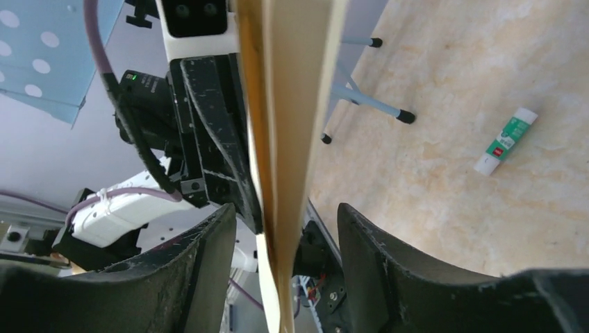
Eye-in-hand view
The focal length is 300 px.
[request] What's the camera depth reading for the point at x=111, y=187?
[reply] 15.7 in
[request] What's the camera depth reading for the point at x=27, y=211?
[reply] 27.1 in
[request] What's the camera depth reading for the point at x=499, y=217?
[reply] 13.1 in
[request] What's the camera depth reading for the point at x=539, y=145?
[reply] 12.5 in
[request] What's the camera depth reading for the point at x=566, y=207?
[reply] 11.1 in
